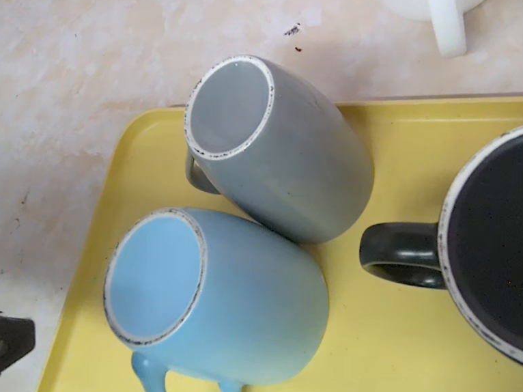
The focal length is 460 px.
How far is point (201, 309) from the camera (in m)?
0.195
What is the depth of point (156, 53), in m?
0.429
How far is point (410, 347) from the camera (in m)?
0.249
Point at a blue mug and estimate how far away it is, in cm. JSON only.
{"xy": [216, 293], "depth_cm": 19.9}
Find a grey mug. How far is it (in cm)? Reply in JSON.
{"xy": [275, 151], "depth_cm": 21.6}
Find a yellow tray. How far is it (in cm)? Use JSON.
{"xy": [402, 356], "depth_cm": 24.9}
